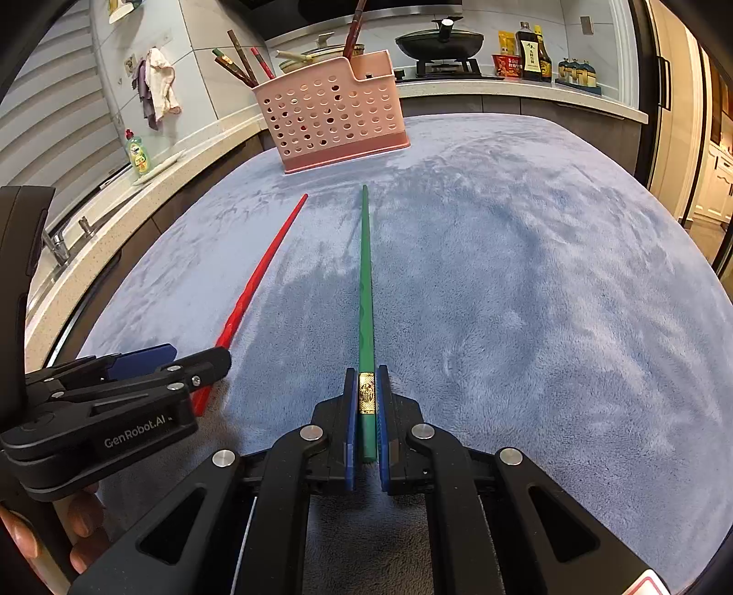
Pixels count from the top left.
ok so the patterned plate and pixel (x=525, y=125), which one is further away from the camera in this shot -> patterned plate not found
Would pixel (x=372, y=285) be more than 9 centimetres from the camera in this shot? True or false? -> true
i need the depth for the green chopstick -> 16 centimetres
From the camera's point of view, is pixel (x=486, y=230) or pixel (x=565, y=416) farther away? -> pixel (x=486, y=230)
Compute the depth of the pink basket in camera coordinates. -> 30 centimetres
